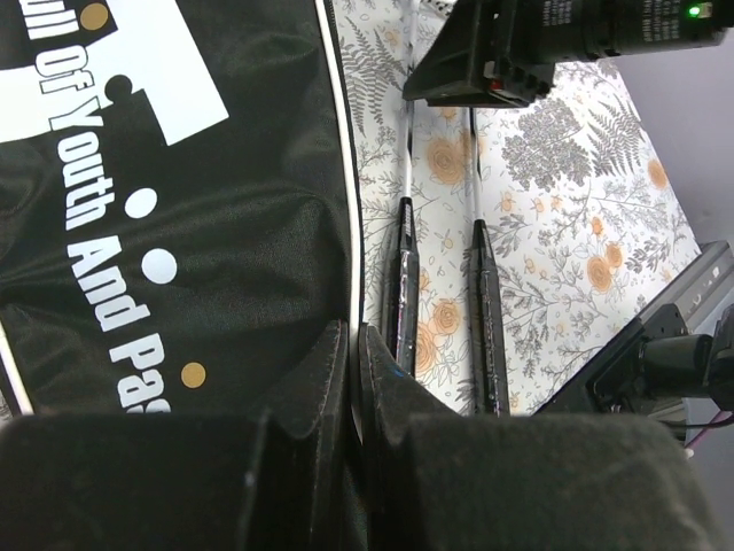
Prompt: How far does the surface at (200, 157) sit from the surface at (637, 231)?
Response: About 540 mm.

Prompt: Depth to the surface at (200, 157), please.
Response: About 162 mm.

Prompt: I want to know how far the surface at (637, 231) is from the camera.
Response: About 534 mm.

Prompt: distance the surface at (119, 36) and the surface at (137, 127)
Response: About 38 mm.

Prompt: From the camera's point of view, is the surface at (719, 328) more than 700 mm away? (yes/no)
Response: No.

